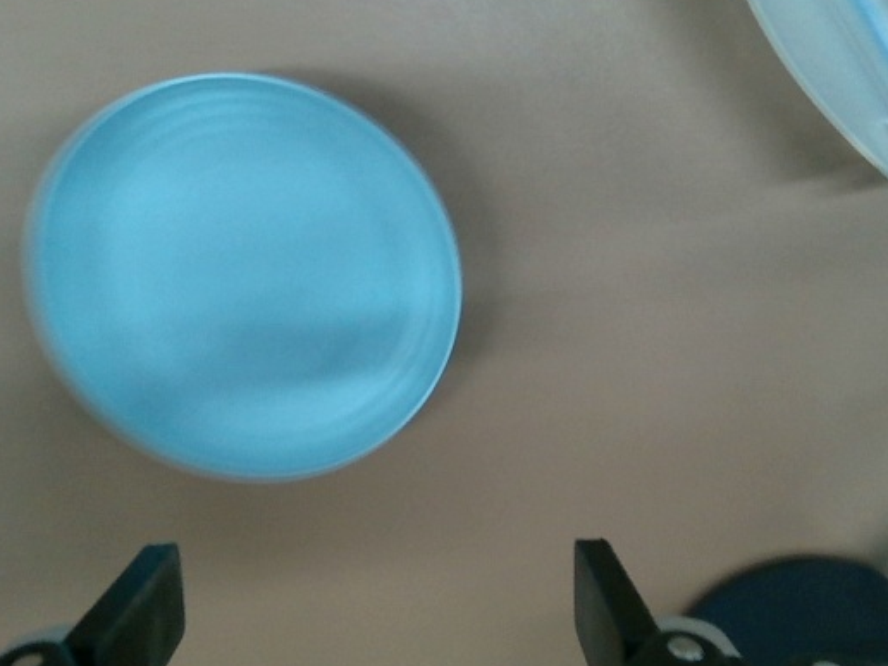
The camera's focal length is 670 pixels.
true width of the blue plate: 8 in
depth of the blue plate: 13 in
